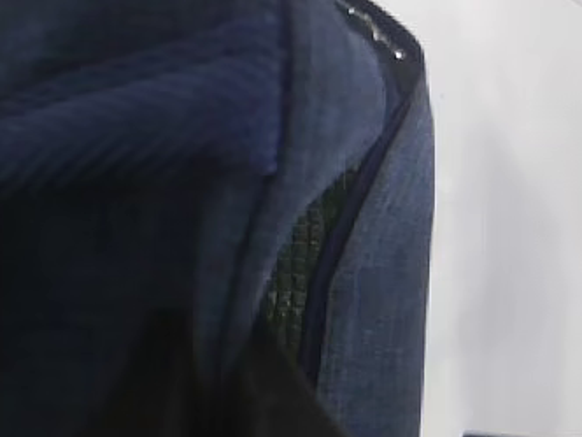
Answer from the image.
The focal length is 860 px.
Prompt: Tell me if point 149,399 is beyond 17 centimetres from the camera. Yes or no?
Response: no

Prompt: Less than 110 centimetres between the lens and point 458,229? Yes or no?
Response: yes

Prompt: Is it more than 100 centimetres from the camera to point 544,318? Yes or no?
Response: no

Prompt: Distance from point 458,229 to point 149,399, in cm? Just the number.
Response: 47.9

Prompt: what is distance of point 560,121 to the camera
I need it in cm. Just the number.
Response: 66.3

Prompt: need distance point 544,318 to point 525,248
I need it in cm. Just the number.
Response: 5.6

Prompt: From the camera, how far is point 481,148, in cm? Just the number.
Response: 57.9

